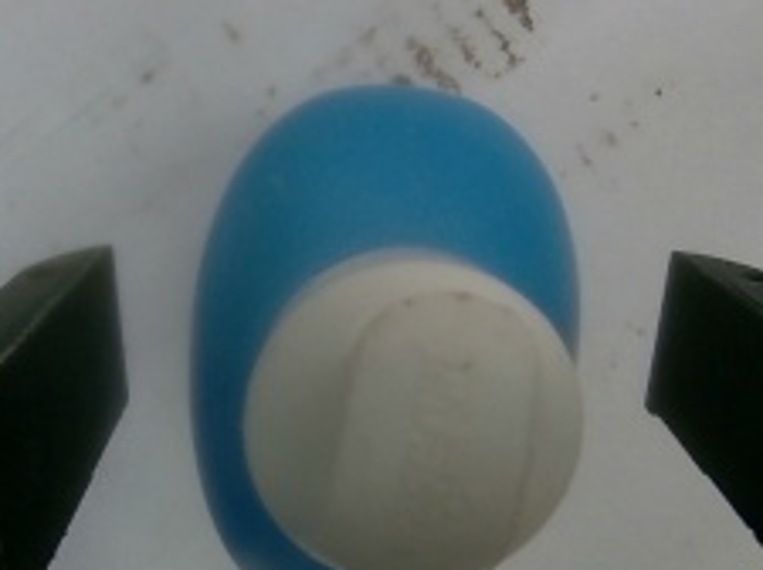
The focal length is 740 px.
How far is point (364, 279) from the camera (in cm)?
6.7
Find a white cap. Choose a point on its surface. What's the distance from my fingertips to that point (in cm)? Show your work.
Where the fingertips would meet: at (378, 317), depth ≈ 11.4 cm
White cap: at (412, 395), depth ≈ 6.1 cm
Ahead = object depth − fingertip depth = 6.1 − 11.4 = -5.3 cm
Right of the fingertips ≈ -0.2 cm
Down from the fingertips ≈ 0.3 cm
Straight-line distance = √(ahead² + right² + down²) = √((-5.3)² + (-0.2)² + 0.3²) = 5.3 cm
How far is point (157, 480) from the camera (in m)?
0.268
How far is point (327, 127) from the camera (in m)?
0.096
